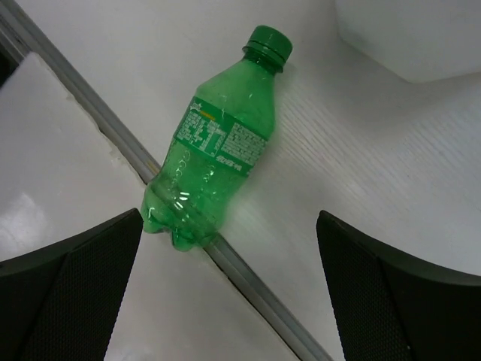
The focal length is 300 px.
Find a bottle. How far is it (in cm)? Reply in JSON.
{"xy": [224, 131], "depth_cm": 18.0}
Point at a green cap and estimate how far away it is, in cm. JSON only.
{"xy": [269, 41], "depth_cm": 19.1}
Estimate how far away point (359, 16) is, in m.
0.17
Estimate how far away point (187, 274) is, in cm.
24.8
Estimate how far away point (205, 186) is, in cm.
19.2
